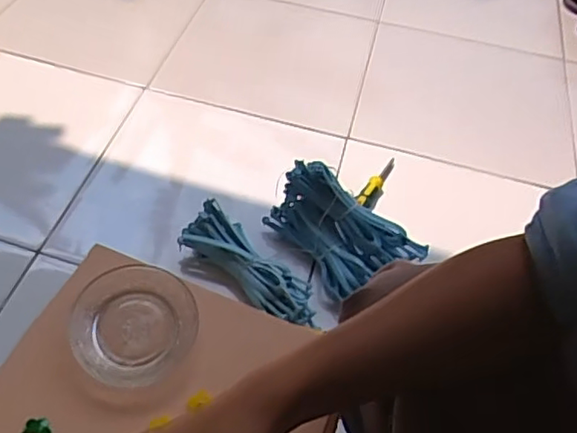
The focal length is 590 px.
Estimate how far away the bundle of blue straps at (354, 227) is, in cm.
84.5
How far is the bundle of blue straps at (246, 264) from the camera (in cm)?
82.1
